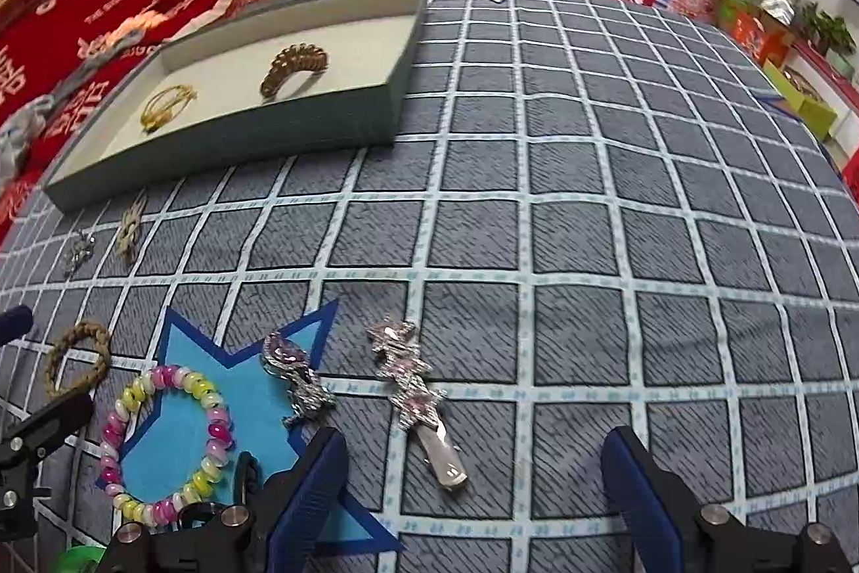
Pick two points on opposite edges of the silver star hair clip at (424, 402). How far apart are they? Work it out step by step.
Real span ≈ 1.5 cm
Opposite edges: (399, 412), (443, 395)
Span in pixels = sqrt((443 - 399)^2 + (412 - 395)^2) = 47 px
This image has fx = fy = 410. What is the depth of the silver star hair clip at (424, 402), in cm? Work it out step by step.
Distance from the camera = focal length * real span / span in pixels = 410 * 1.5 / 47 = 13.1 cm
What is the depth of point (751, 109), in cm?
22.0
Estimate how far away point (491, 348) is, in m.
0.136
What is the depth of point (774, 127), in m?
0.211
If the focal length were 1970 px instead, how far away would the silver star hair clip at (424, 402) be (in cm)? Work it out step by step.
Distance from the camera = focal length * real span / span in pixels = 1970 * 1.5 / 47 = 62.9 cm
